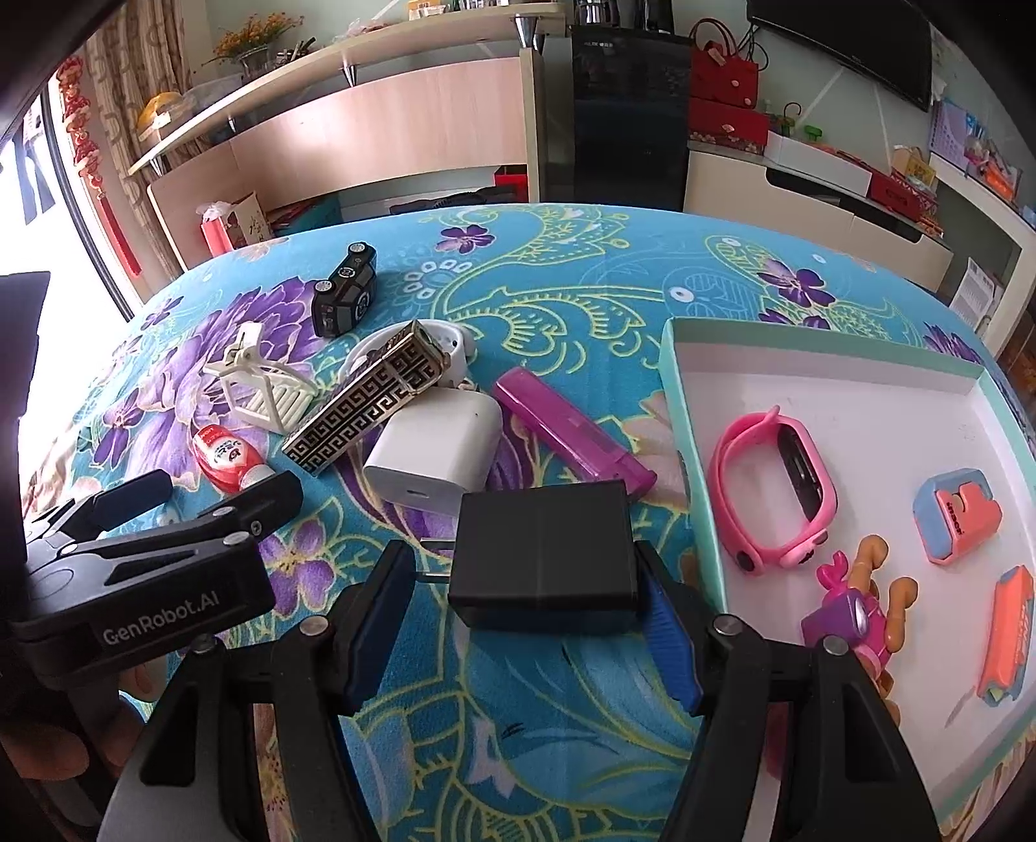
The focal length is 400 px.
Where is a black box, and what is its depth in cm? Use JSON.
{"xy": [541, 559], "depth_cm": 10.4}
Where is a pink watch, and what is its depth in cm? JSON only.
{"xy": [757, 428], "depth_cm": 13.5}
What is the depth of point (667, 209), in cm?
98.5
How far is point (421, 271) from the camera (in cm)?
24.4
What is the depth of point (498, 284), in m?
0.227
